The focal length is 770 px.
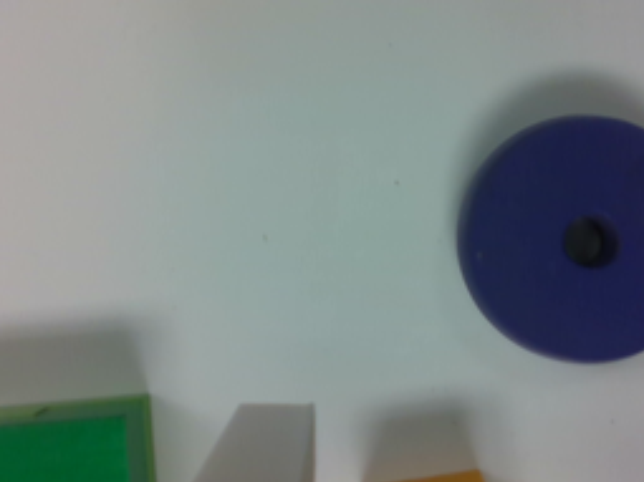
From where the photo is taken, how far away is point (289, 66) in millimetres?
257

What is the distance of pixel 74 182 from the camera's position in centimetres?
26.0

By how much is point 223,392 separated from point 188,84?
103mm

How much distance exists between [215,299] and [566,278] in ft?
0.372

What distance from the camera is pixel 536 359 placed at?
0.839ft

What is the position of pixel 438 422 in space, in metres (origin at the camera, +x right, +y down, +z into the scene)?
(0.039, 0.060, 0.258)

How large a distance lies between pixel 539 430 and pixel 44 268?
0.172 meters

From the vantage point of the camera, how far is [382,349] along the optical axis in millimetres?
258

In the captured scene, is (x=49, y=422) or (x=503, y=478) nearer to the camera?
(x=49, y=422)

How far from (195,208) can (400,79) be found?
0.080m

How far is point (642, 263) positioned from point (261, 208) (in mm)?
122

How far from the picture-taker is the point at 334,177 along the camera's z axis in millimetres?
257

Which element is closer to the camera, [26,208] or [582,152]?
[582,152]

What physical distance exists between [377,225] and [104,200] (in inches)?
3.57

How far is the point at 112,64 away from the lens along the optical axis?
259 millimetres

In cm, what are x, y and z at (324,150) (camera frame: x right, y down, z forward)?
(0.1, -3.0, 25.7)

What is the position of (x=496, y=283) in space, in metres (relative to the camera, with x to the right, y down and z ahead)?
(0.054, 0.013, 0.240)

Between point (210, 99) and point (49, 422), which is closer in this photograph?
point (49, 422)

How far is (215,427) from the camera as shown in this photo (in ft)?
0.855

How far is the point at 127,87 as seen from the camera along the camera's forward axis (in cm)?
25.9

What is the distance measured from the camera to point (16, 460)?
0.232m
